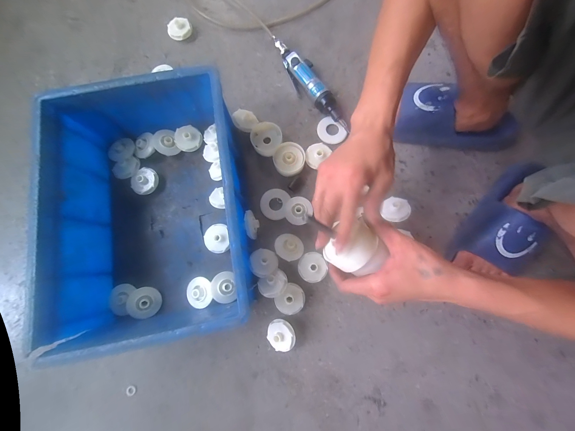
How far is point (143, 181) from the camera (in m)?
0.479
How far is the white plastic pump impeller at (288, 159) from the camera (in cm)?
49.4
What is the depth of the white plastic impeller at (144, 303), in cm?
44.7
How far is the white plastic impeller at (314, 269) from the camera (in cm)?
46.1
